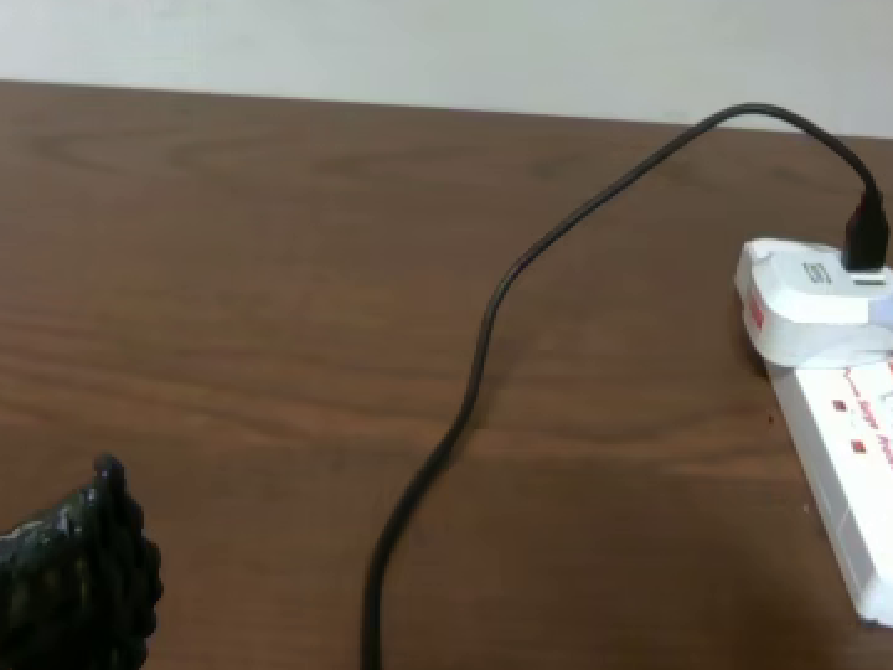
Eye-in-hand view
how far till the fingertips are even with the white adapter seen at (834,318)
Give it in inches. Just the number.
8.2
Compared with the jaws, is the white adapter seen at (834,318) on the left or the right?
right
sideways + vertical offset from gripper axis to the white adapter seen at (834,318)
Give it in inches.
right 4.9, down 3.7
